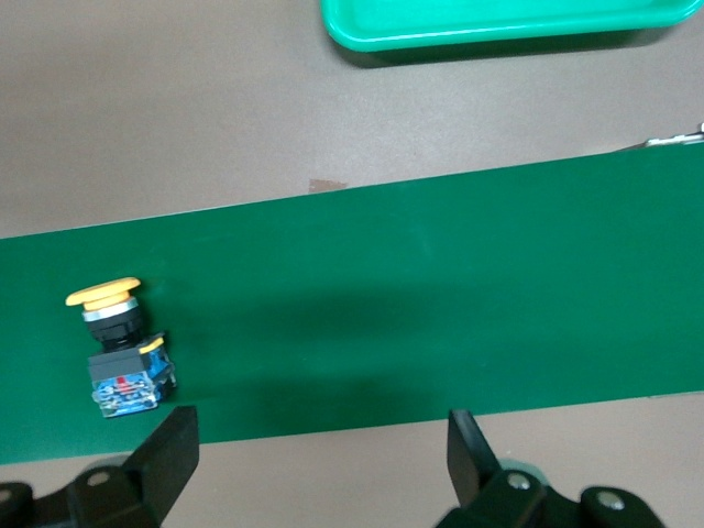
Question: In cm, how far is the yellow-capped button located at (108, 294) from the fingertips along x, y and z, given camera axes x right, y down, z forward? Positive values mean it lies in that axis's positive direction from the fingertips.
Answer: -13.4, -4.3, 8.5

